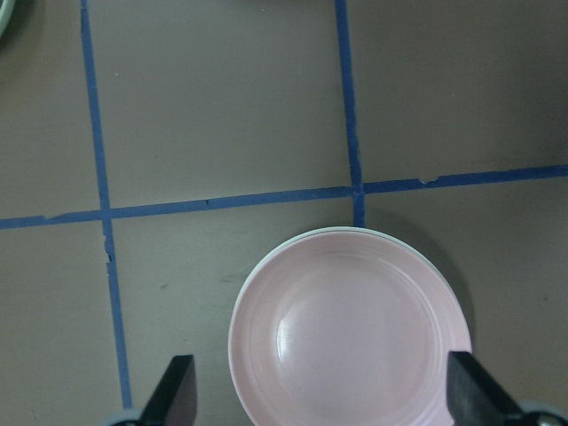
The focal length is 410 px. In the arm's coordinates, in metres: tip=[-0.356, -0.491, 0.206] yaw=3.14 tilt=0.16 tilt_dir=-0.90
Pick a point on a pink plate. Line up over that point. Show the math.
Pink plate: pixel (348, 323)
Where the gripper would land: (326, 279)
Offset right in the image: about 0.019 m
Offset up in the image: about -0.041 m
Image right, in the arm's axes = (cos(yaw), sin(yaw)) = (cos(3.14), sin(3.14)) = (-1.000, 0.002)
Image up, in the arm's axes = (-sin(yaw), cos(yaw)) = (-0.002, -1.000)
Move = offset right * image right + offset up * image up = 0.019 * (-1.000, 0.002) + (-0.041) * (-0.002, -1.000) = (-0.019, 0.041) m
Goal = tip + move = (-0.356, -0.491) + (-0.019, 0.041) = (-0.375, -0.450) m
Length of the move = sqrt((-0.019)^2 + 0.041^2) = 0.045 m
Lined up already (within 0.02 m)? 0.045 >= 0.02, so no
